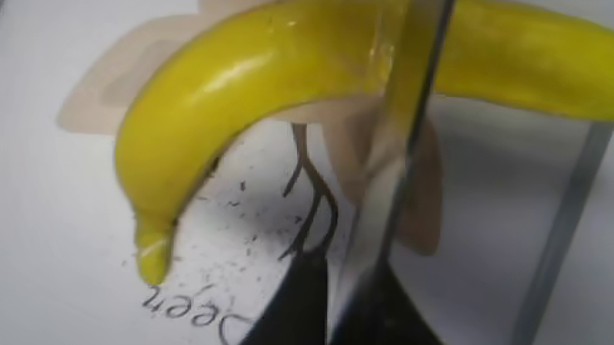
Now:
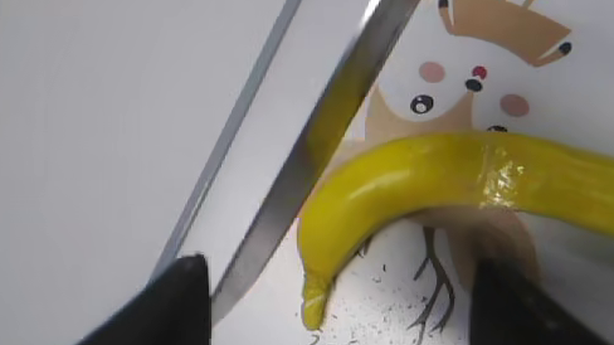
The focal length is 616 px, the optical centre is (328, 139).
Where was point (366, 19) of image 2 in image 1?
out of view
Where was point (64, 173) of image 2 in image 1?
out of view
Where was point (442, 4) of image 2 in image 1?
out of view
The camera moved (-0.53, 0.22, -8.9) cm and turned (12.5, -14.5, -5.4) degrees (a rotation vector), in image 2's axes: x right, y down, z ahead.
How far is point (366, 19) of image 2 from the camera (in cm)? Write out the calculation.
Match in image 1: out of view, so can't triangulate
Depth ≈ 32.6 cm
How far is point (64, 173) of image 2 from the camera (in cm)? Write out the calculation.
Match in image 1: out of view, so can't triangulate
Depth ≈ 35.6 cm
